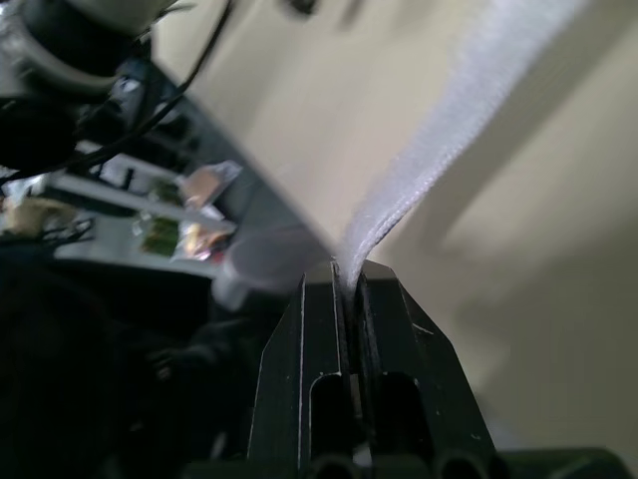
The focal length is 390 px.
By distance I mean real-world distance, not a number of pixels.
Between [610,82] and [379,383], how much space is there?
90 millimetres

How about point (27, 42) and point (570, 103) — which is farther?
point (27, 42)

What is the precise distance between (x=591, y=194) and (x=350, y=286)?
2.45 inches

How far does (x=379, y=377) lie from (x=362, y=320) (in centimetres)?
1.3

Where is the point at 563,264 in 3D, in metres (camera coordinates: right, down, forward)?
(0.059, 0.005, 0.094)

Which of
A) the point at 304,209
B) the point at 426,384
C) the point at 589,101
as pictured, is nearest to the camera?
the point at 426,384

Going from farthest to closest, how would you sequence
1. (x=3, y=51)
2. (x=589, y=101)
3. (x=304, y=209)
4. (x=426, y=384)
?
1. (x=3, y=51)
2. (x=304, y=209)
3. (x=589, y=101)
4. (x=426, y=384)

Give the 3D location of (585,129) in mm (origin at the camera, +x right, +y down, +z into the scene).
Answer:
(65, -28, 93)

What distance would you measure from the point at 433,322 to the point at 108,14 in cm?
22.6

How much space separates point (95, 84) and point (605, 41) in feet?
0.807

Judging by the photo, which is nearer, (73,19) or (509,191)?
(509,191)

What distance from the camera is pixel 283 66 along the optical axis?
19.1cm

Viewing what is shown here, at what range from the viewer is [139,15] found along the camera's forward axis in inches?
8.14

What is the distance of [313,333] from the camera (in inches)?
2.69

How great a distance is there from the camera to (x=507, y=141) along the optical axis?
0.104m

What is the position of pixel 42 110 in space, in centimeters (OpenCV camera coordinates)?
(-16.2, -7.8, 22.3)

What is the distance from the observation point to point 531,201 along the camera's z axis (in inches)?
3.92

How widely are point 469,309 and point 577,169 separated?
4.4 centimetres

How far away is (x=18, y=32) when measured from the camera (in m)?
0.197

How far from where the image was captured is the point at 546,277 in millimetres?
96

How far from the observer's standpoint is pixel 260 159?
19.1 cm

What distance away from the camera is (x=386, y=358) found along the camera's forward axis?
0.064 metres

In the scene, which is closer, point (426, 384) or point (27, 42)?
point (426, 384)
